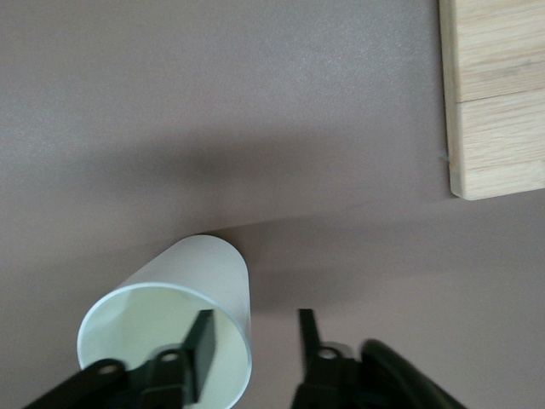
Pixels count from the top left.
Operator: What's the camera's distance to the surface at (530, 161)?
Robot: 17.9 cm
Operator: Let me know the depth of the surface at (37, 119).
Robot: 19.3 cm
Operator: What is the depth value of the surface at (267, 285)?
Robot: 21.9 cm
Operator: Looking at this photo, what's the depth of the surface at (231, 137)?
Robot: 19.3 cm
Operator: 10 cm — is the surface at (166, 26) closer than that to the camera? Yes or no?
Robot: no
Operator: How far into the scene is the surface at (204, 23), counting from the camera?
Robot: 17.7 cm
